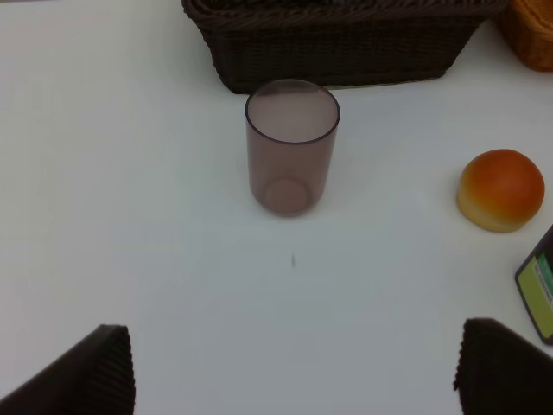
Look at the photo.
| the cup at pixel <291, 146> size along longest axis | 10.6 cm |
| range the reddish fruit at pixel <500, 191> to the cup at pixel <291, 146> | 17.1 cm |
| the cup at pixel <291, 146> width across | 6.3 cm |
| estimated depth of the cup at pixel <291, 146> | 35.2 cm |
